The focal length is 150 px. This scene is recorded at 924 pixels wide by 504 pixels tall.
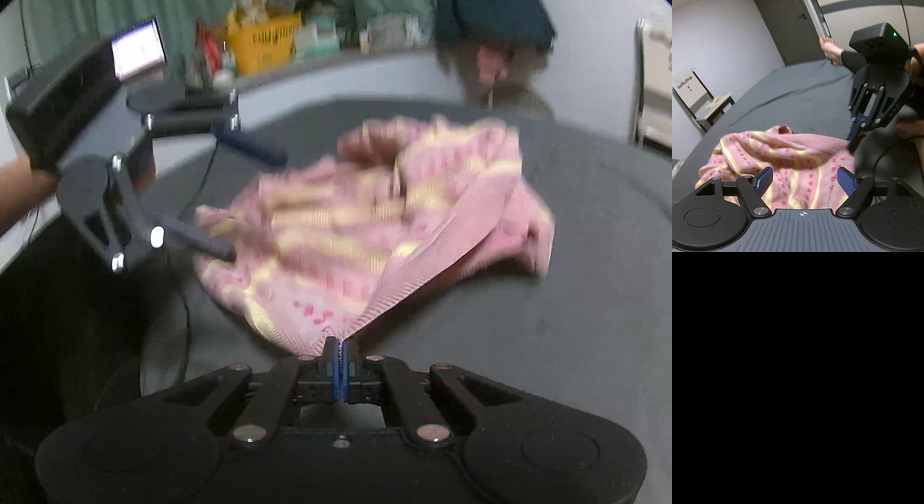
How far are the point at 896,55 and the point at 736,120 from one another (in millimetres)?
680

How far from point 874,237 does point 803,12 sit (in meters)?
2.859

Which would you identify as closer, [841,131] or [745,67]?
[841,131]

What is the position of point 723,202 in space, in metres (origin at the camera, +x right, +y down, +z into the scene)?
(-0.039, 0.039, 0.060)

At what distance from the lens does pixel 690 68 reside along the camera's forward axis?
136.9cm

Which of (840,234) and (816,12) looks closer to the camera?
(840,234)

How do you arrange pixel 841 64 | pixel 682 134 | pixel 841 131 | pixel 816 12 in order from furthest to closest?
pixel 816 12
pixel 682 134
pixel 841 64
pixel 841 131

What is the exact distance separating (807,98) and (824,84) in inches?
4.06

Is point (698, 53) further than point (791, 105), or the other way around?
point (698, 53)

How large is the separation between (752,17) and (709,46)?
3.979ft

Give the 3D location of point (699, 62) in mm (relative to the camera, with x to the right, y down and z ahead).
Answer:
(-1305, -859, 1460)

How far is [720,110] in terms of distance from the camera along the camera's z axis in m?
1.328

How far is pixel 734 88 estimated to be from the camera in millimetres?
1974

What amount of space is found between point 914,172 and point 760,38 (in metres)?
2.953

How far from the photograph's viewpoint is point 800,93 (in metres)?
0.587

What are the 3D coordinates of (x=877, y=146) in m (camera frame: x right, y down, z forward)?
(0.165, 0.040, 0.270)

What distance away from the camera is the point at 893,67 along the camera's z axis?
0.190 metres

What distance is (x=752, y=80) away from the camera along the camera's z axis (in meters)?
2.272

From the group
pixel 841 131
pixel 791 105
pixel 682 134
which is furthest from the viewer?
pixel 682 134

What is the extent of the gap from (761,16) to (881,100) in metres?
3.202

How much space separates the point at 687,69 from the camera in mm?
1326

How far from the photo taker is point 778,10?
2134 millimetres

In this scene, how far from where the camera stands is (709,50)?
61.62 inches
